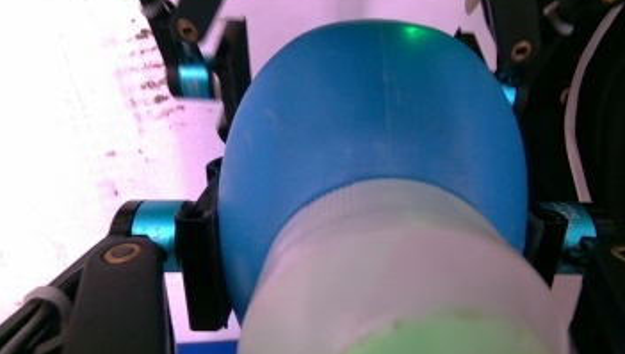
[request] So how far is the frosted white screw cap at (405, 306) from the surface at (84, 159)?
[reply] I'd say 314 mm.
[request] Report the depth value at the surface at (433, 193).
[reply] 78 mm, roughly.
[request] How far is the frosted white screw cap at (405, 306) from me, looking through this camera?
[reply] The camera is 53 mm from the frosted white screw cap at (405, 306).
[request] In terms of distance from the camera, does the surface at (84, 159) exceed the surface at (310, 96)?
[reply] Yes.
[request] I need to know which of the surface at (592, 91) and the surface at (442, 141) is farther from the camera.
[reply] The surface at (592, 91) is the farther one.
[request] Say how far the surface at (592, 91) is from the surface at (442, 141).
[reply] I'd say 329 mm.
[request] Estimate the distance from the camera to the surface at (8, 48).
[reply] Approximately 278 mm.
